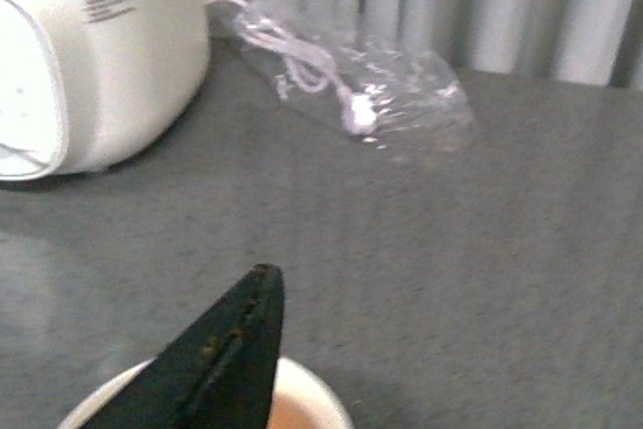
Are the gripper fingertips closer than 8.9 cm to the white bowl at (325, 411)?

no

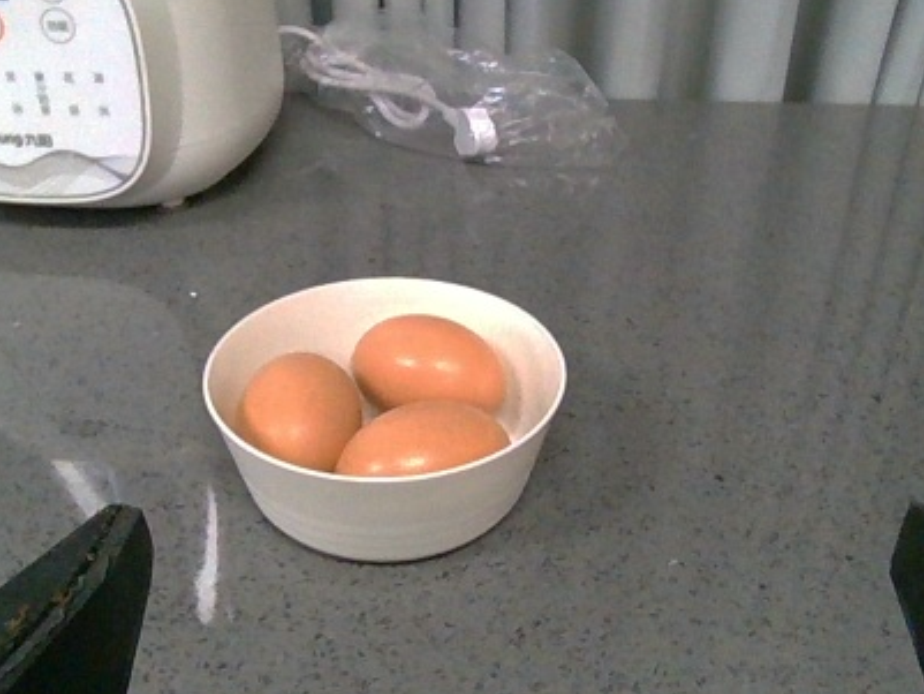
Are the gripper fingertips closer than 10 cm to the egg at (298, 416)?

no

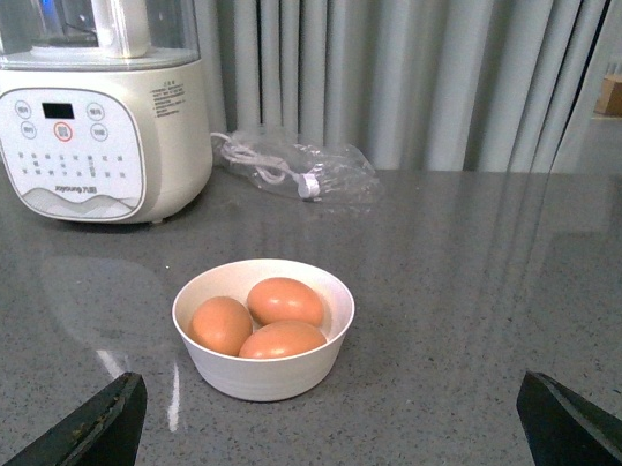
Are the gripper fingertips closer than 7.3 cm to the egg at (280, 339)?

no

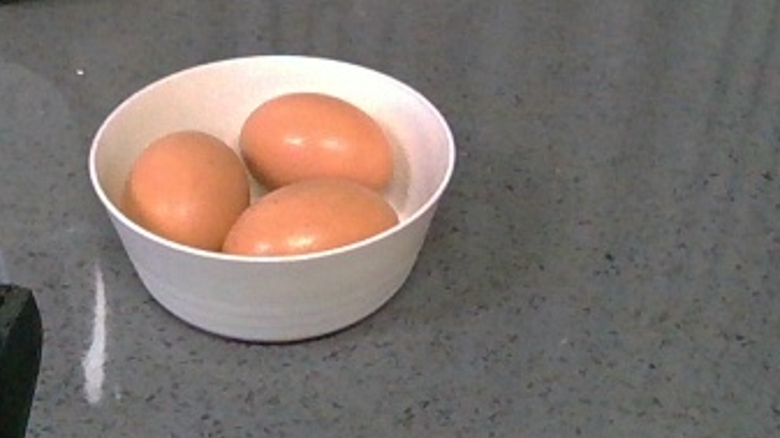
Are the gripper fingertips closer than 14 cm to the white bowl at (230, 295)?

no

